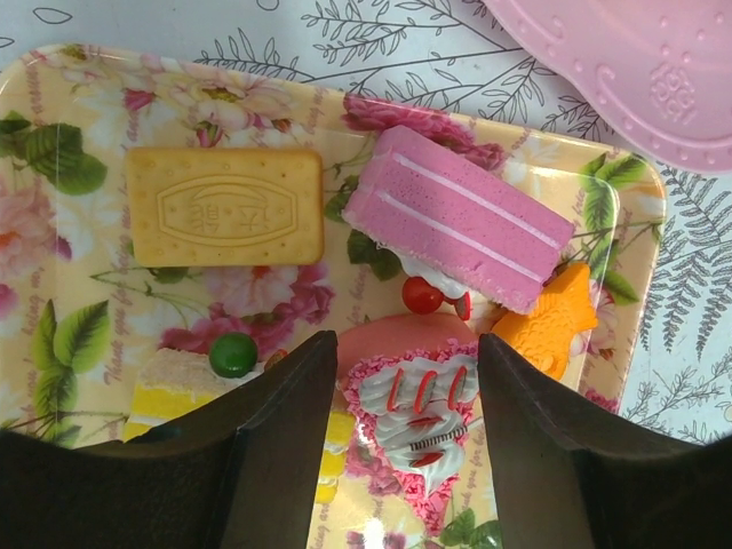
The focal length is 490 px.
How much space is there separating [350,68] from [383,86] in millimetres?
12

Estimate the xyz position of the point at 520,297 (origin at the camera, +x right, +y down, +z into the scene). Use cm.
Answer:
(5.0, 0.7, 15.3)

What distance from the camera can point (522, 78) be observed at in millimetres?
169

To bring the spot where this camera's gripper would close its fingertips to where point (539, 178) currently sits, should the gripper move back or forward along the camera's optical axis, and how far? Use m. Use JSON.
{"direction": "forward", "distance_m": 0.025}

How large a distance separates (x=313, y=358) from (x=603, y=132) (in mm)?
138

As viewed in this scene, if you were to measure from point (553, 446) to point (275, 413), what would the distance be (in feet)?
0.155

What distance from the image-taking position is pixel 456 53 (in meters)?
0.164

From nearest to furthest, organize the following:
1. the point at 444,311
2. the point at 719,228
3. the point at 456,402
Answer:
the point at 456,402
the point at 444,311
the point at 719,228

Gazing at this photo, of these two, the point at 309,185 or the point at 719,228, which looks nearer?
the point at 309,185

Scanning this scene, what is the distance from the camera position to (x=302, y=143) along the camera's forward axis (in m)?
0.160

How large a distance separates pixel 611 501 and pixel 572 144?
0.447ft

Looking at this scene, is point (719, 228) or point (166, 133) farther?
point (719, 228)

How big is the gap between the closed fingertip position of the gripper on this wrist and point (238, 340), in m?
0.051

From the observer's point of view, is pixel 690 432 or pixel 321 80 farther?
pixel 690 432

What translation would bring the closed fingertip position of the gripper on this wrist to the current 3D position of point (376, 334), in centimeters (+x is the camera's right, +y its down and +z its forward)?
(-0.9, -0.2, 0.4)

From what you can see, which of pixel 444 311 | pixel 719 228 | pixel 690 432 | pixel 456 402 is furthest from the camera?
pixel 690 432

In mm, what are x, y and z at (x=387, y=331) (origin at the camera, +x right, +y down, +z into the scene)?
(7, 18, 153)

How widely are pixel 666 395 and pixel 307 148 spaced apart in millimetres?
189

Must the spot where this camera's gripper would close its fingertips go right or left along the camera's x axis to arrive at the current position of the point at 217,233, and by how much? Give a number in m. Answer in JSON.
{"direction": "left", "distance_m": 0.057}

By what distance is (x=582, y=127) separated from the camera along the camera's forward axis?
17.6 cm

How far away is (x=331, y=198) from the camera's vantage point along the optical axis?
0.165 meters

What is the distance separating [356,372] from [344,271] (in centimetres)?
4.1

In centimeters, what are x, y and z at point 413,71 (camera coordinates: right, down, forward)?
(1.6, -6.8, 16.3)

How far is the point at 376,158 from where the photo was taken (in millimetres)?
147

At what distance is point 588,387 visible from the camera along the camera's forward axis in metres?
0.195

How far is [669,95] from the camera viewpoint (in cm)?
17.0

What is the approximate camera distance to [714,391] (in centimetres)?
21.4
